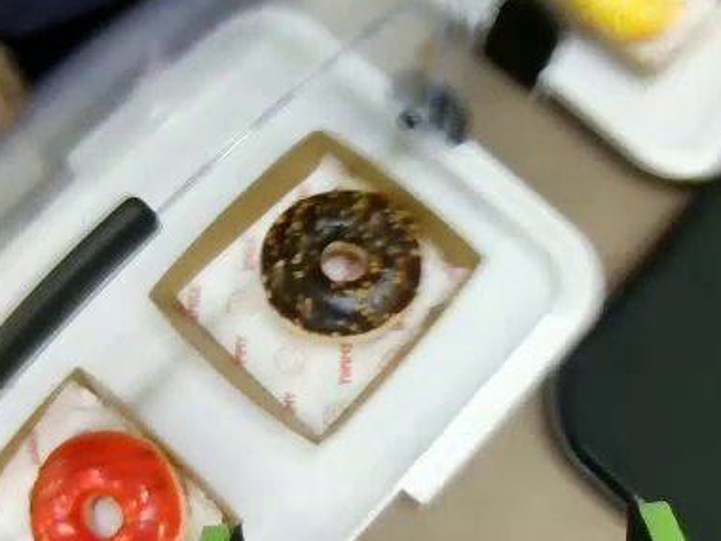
Assess if the surface at (329, 340) is at a larger distance from the camera than the surface at (50, 308).
Answer:
yes
Determine the distance from the surface at (684, 141) to the surface at (50, 308).
Answer:
about 41.3 centimetres
Depth of the surface at (575, 534) from the viewer?
Answer:
about 36.6 centimetres
distance camera the surface at (241, 450)
Answer:
about 37.6 centimetres
Tell me how far it is between the surface at (444, 78) and the surface at (241, 450).
Answer:
about 24.1 centimetres
Let me know the depth of the surface at (684, 141).
Answer:
about 43.8 centimetres
Give me the range from the camera to the surface at (444, 78).
Answer:
about 38.4 centimetres
Estimate the distance between the camera and the surface at (444, 285).
Answer:
about 39.2 centimetres
